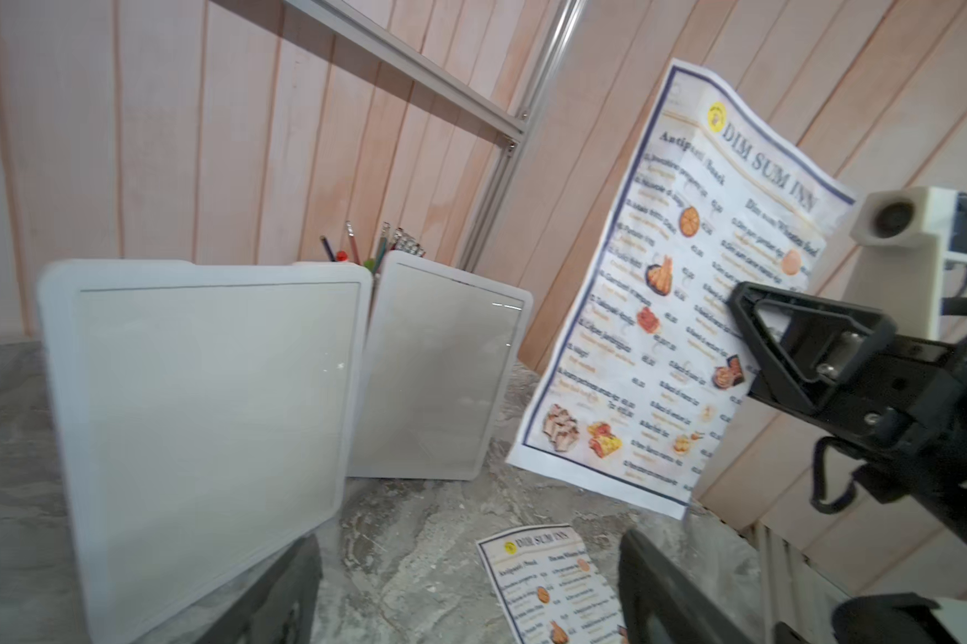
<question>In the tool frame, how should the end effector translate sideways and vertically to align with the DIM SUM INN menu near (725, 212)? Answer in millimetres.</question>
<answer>right by 138 mm, up by 55 mm</answer>
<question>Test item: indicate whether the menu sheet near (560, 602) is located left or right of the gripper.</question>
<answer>right</answer>
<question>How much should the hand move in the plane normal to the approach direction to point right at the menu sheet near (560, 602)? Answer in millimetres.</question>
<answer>right by 89 mm, down by 286 mm</answer>
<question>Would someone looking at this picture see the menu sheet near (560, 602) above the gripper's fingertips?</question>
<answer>no</answer>
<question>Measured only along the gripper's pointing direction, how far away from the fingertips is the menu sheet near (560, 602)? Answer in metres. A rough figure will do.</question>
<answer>0.15 m</answer>
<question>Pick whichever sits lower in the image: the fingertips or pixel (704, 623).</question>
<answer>pixel (704, 623)</answer>
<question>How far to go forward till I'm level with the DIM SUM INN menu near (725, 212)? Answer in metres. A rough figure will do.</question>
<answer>0.14 m</answer>
